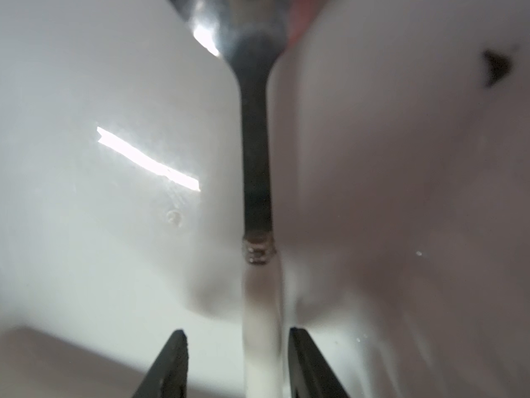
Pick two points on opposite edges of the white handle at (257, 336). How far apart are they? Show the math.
Actual size: about 1.2 cm
Edge pixels: (243, 336), (282, 336)
Apparent size = 282 - 243 = 39 px
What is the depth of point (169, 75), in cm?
6.2
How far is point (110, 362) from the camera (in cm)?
12.4
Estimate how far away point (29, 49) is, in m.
0.064
